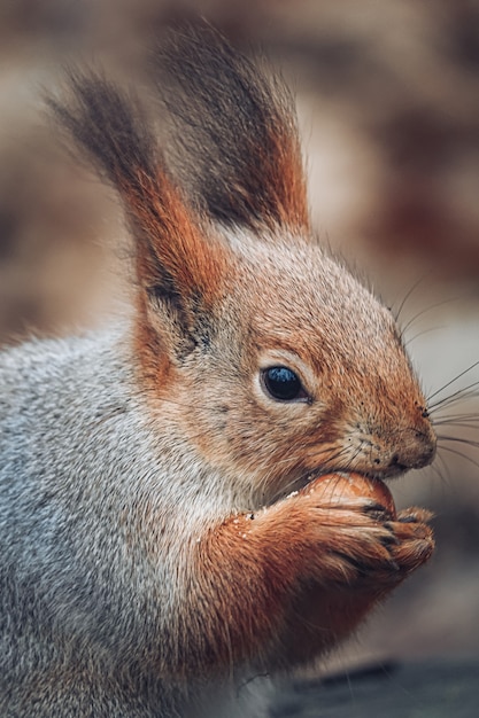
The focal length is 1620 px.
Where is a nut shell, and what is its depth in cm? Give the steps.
Location: (354, 489)
Edge pixels: (313, 481), (392, 497)
Apparent size = sqrt((392 - 313)^2 + (497 - 481)^2) = 81 px
Real size: about 1.5 cm
Depth = focal length * real size / apparent size = 1620 * 1.5 / 81 = 30.0 cm
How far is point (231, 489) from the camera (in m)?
0.312
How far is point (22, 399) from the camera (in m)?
0.348
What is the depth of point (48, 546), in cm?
32.3
